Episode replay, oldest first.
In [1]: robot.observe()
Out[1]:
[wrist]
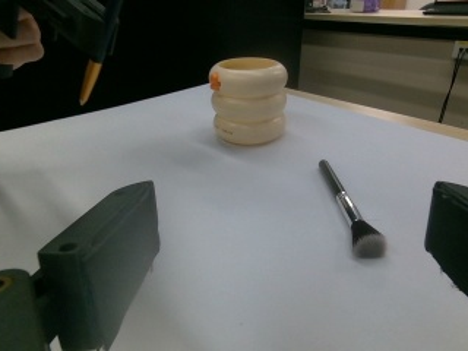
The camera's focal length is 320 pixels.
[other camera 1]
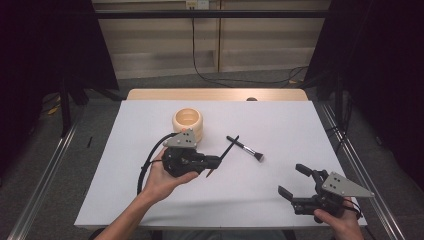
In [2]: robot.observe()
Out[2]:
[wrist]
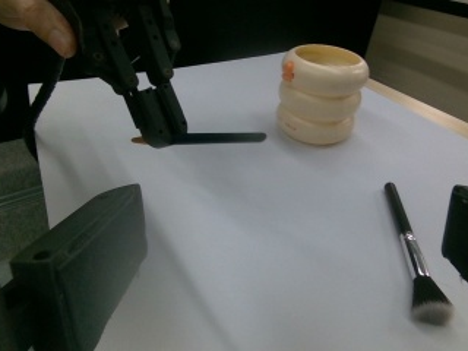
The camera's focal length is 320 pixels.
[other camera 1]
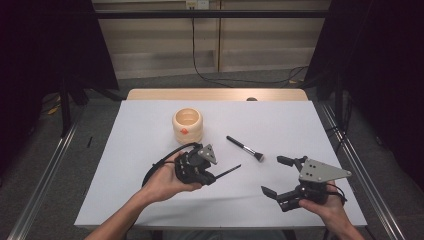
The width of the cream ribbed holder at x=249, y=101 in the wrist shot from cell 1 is 9.8 cm.
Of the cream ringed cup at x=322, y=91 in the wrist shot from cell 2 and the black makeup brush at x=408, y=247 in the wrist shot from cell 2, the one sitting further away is the cream ringed cup.
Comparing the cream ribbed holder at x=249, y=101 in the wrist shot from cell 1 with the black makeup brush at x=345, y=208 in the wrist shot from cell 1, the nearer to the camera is the black makeup brush.
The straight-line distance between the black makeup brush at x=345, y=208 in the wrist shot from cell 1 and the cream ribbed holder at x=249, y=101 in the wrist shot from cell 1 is 18.7 cm.
